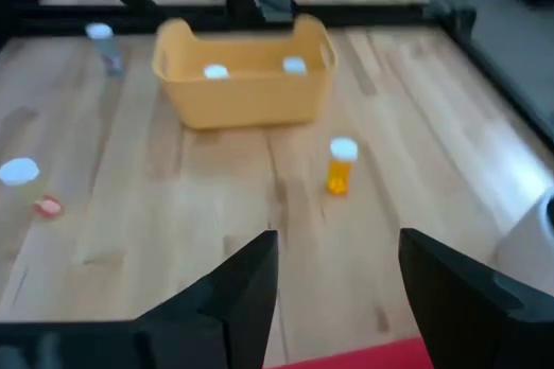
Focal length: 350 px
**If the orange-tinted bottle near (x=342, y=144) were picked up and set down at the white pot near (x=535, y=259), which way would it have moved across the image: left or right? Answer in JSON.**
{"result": "right"}

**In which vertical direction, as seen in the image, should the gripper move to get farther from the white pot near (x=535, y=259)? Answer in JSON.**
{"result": "up"}

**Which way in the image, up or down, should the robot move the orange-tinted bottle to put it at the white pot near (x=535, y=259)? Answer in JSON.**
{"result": "down"}

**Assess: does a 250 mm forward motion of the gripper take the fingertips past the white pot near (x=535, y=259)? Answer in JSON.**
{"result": true}

